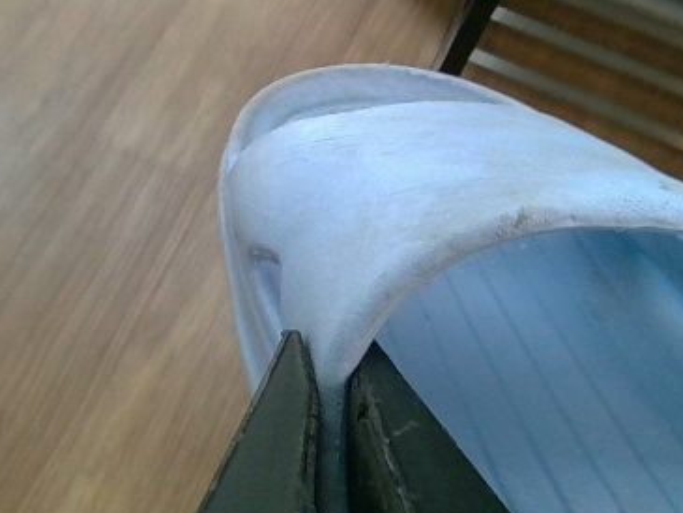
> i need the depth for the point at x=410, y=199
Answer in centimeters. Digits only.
10.0
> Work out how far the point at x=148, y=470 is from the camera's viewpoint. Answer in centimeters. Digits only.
48.9
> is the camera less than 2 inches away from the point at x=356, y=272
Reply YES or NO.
NO.
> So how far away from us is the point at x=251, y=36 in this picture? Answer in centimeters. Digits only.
66.2
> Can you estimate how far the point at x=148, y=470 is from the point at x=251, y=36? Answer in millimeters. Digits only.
384
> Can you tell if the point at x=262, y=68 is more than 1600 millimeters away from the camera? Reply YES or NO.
NO.
